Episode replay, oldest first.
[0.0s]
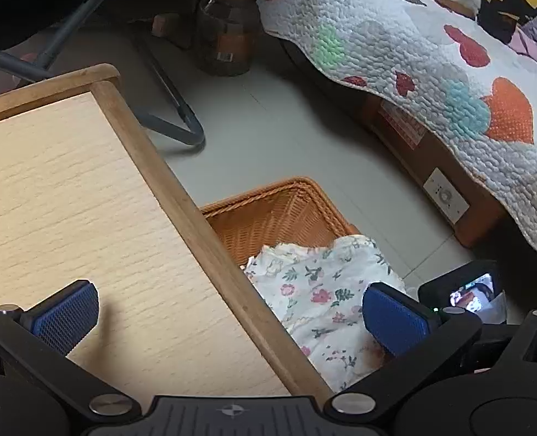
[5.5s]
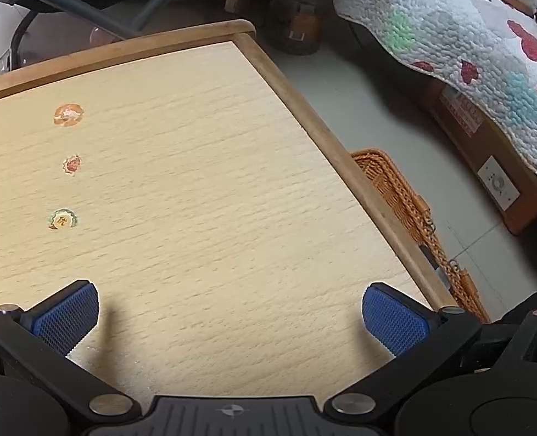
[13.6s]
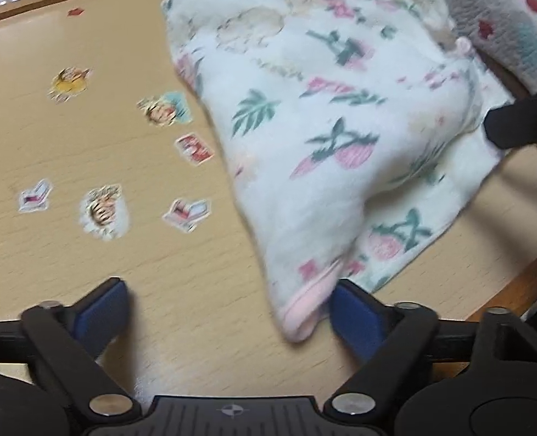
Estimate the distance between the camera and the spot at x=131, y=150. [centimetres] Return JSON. {"value_cm": 21.2}
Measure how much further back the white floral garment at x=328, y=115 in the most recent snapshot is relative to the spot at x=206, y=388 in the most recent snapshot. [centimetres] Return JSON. {"value_cm": 3.6}
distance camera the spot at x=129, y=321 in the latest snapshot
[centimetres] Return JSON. {"value_cm": 16.1}
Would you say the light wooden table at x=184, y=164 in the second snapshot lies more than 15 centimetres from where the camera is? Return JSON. {"value": true}
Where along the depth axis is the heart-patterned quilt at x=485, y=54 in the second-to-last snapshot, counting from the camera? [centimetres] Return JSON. {"value_cm": 63.0}
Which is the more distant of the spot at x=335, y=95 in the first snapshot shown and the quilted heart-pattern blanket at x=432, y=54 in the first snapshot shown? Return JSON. {"value": "spot at x=335, y=95 in the first snapshot shown"}
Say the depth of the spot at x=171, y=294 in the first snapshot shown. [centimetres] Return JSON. {"value_cm": 18.4}
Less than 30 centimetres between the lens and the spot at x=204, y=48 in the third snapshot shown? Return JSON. {"value": true}
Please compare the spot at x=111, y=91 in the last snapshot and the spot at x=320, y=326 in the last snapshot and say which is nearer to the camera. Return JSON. {"value": "spot at x=320, y=326 in the last snapshot"}
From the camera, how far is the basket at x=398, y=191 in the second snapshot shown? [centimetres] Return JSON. {"value_cm": 65.1}
